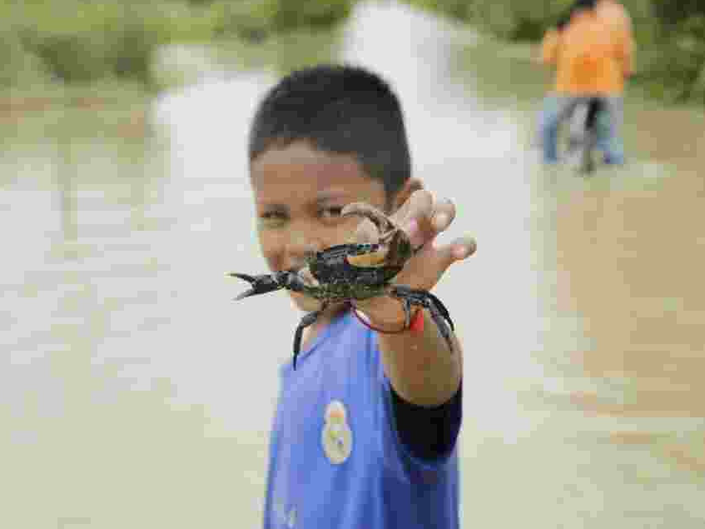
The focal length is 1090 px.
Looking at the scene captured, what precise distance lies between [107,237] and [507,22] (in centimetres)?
2683

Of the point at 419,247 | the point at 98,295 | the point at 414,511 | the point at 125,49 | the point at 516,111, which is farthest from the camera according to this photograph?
the point at 125,49

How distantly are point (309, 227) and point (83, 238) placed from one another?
16.6 feet

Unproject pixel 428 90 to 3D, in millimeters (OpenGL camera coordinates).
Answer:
(1232, 2830, -17723)

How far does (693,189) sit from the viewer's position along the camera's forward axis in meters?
8.27

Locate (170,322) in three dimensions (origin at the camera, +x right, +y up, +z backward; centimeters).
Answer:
(-82, -26, -487)

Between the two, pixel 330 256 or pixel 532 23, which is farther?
pixel 532 23

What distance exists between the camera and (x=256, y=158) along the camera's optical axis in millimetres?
1884

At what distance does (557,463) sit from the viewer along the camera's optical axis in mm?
3384

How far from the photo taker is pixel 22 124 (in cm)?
1326

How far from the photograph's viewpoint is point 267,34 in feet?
119

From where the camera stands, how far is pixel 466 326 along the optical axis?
4767mm

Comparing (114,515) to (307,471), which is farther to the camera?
(114,515)

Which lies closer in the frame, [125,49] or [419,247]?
[419,247]

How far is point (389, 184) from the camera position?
1.89 metres

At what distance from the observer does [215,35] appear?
36.2 m

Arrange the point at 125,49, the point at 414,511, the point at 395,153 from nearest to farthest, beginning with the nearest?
1. the point at 414,511
2. the point at 395,153
3. the point at 125,49

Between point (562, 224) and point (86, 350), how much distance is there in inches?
139

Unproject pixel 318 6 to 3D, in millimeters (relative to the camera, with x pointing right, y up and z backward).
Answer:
(-1261, 9529, -40188)

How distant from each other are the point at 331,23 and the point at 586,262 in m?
37.3

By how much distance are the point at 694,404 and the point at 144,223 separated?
166 inches

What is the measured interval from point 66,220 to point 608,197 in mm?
3888

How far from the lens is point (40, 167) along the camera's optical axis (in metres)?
9.73
